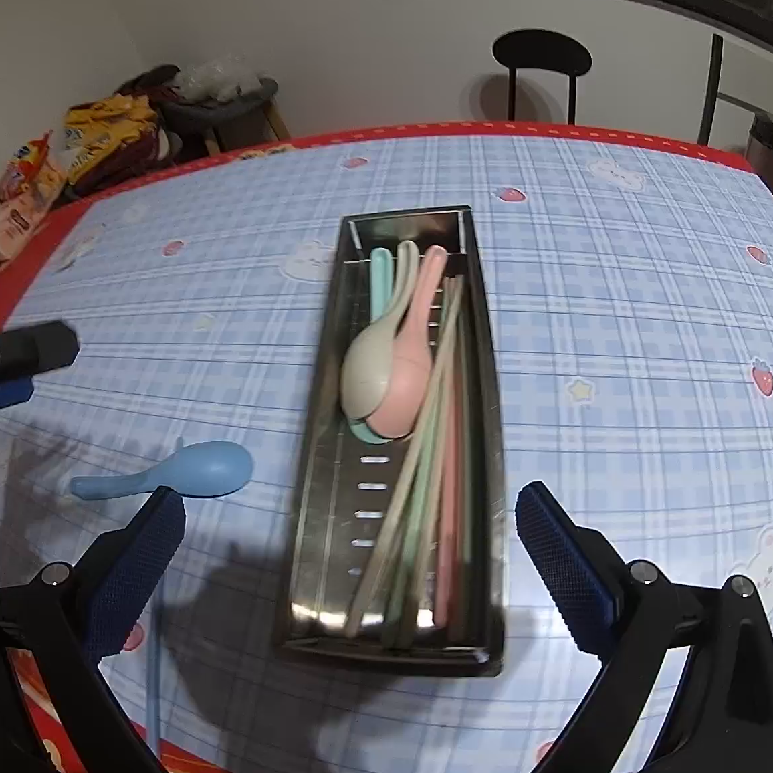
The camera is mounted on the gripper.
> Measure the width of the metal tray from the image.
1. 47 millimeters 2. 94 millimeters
2
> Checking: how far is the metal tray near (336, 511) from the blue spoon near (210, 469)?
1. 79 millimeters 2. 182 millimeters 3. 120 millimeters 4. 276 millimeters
1
